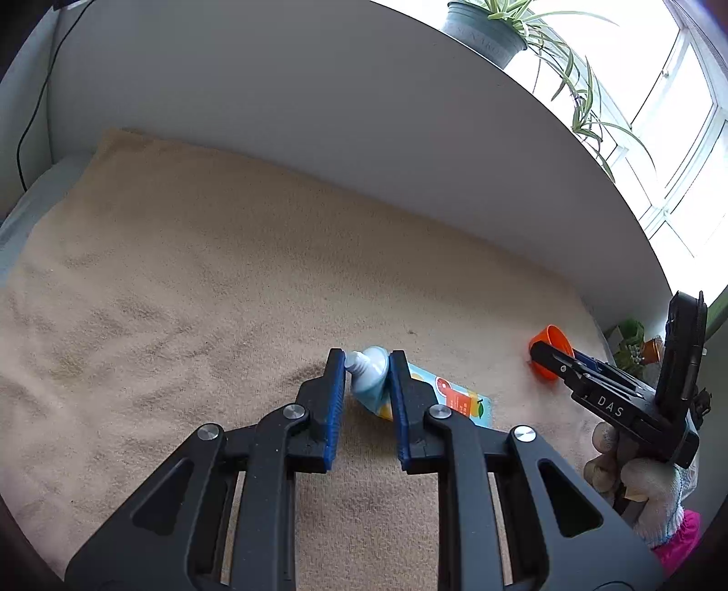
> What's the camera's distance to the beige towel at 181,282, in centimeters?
12.4
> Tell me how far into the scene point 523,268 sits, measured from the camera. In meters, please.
0.296
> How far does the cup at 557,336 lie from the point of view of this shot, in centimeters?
20.7
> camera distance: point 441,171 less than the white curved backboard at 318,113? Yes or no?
no
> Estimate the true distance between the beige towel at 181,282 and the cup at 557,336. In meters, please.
0.285
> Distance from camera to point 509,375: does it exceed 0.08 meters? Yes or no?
yes
